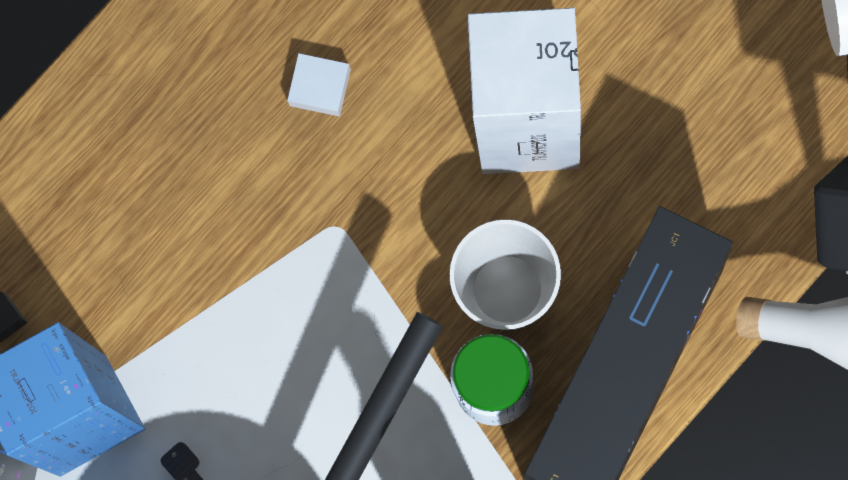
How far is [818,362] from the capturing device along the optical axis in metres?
2.982

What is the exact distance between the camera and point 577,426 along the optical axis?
195.7 cm

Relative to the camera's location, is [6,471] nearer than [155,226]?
Yes

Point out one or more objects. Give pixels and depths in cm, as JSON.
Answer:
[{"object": "jar", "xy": [492, 379], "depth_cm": 201.6}, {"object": "block", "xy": [319, 85], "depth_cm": 214.0}]

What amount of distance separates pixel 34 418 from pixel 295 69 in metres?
0.378

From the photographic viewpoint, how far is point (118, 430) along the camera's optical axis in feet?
6.771

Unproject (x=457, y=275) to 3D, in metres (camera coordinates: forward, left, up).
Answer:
(2.062, -0.025, -0.026)

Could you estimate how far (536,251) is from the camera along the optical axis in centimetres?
208.4

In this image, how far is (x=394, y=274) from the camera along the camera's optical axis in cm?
213.4

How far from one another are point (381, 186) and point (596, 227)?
0.169 m

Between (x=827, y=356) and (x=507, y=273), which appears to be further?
(x=507, y=273)

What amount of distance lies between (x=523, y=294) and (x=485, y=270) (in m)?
0.034

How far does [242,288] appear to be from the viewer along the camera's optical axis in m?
2.138

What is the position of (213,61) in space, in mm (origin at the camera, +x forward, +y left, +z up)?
(2168, 164, 139)

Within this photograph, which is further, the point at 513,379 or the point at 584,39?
the point at 584,39

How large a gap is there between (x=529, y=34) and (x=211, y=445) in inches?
16.73

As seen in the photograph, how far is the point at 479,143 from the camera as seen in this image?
202.0cm

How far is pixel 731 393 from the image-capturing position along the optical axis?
2.981m
